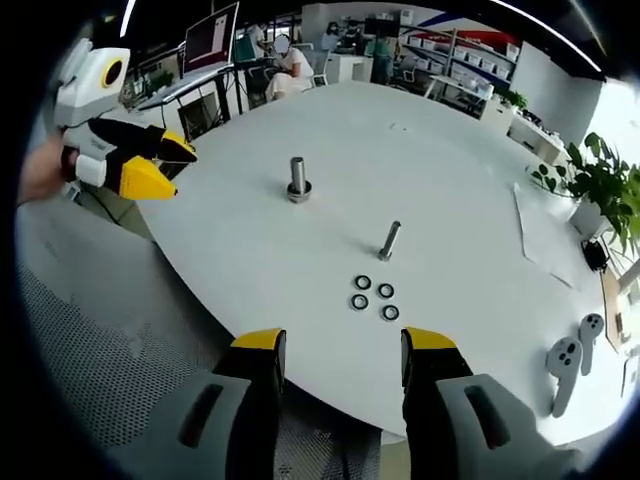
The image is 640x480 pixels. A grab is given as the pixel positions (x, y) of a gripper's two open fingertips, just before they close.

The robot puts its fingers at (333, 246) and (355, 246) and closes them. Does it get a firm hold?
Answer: No

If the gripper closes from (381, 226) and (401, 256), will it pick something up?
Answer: Yes

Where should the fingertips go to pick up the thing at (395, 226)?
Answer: [[379, 240], [400, 241]]

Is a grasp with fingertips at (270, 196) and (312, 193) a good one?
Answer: No

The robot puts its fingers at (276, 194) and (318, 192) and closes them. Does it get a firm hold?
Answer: No

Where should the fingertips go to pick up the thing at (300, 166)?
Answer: [[279, 180], [317, 175]]

